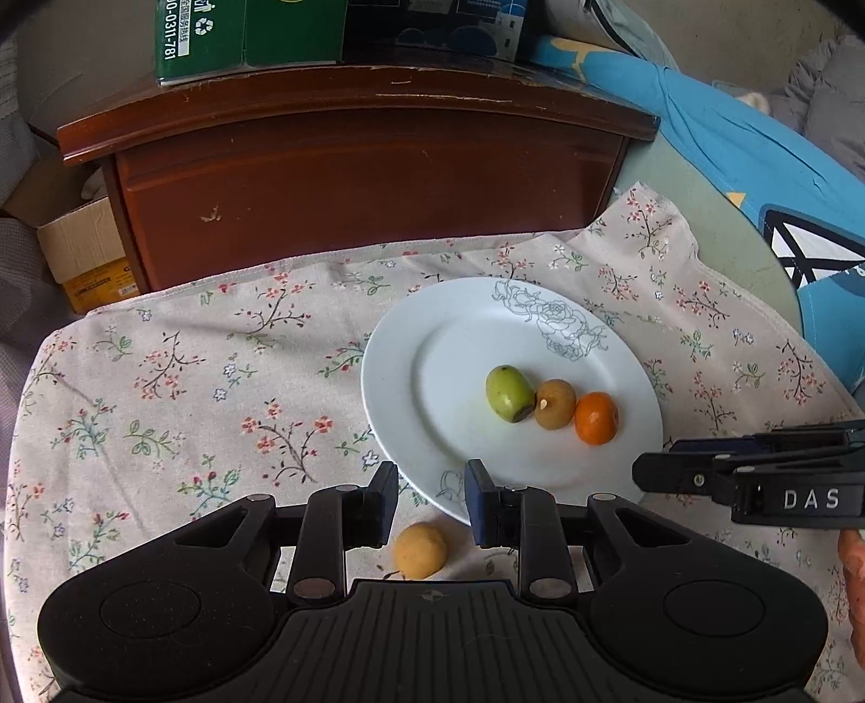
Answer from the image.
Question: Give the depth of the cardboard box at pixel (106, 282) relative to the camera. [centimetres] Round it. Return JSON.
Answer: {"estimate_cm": 33}

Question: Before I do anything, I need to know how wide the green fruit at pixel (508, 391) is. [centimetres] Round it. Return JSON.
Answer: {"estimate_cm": 3}

